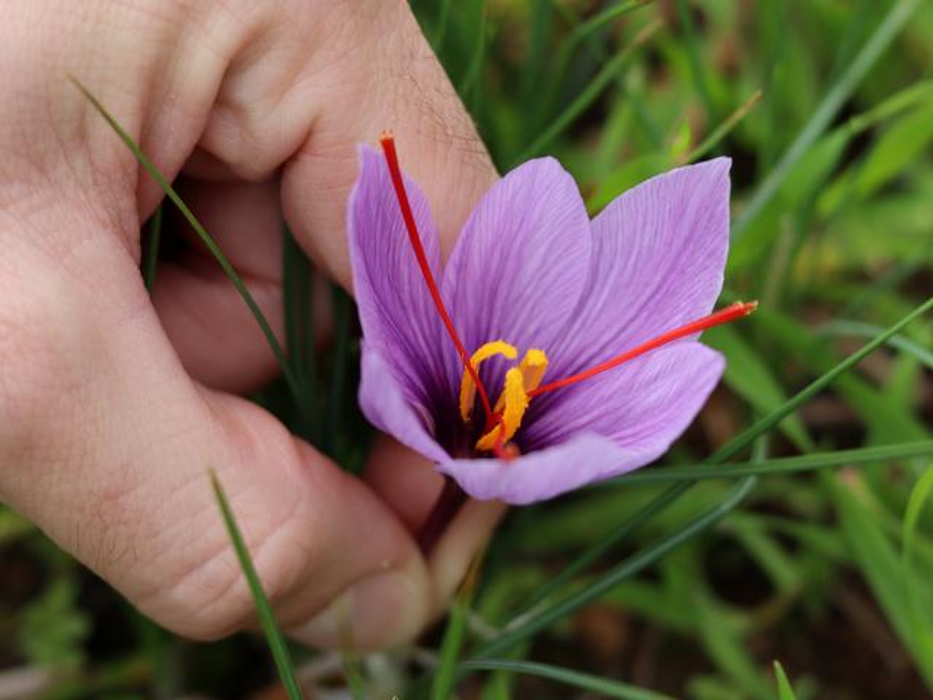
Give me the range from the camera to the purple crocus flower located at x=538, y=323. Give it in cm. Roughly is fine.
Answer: 19
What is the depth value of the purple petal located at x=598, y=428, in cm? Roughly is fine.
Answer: 19
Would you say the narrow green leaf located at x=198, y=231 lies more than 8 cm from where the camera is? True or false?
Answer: True
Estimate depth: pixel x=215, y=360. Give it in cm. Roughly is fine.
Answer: 22
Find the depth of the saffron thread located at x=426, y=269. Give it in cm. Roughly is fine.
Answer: 18
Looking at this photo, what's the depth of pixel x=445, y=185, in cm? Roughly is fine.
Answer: 19
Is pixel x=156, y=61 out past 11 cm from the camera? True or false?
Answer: True
